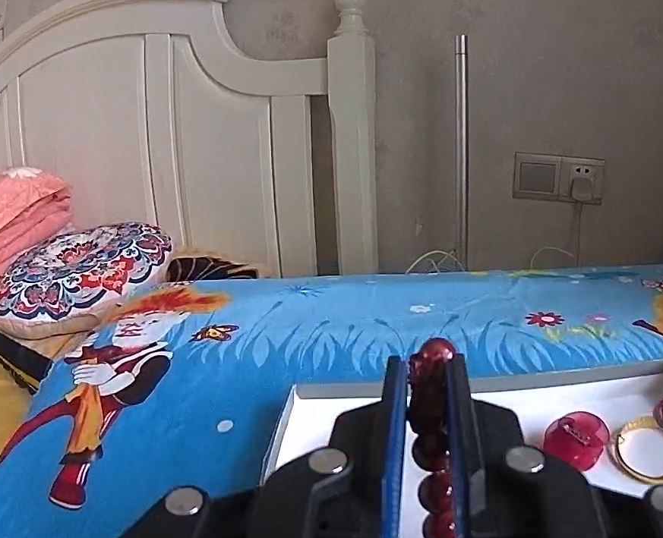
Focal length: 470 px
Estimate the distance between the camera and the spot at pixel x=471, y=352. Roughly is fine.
39 cm.
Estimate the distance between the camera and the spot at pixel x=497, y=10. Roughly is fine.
71 cm.
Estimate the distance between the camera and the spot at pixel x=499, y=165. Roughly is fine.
81 cm.
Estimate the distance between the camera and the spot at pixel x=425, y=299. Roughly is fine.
49 cm.
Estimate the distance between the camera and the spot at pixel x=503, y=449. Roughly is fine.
8 cm.
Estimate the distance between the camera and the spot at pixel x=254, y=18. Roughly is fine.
86 cm.
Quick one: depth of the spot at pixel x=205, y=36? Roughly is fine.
85 cm.
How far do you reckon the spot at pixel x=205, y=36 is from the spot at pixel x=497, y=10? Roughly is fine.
57 cm.
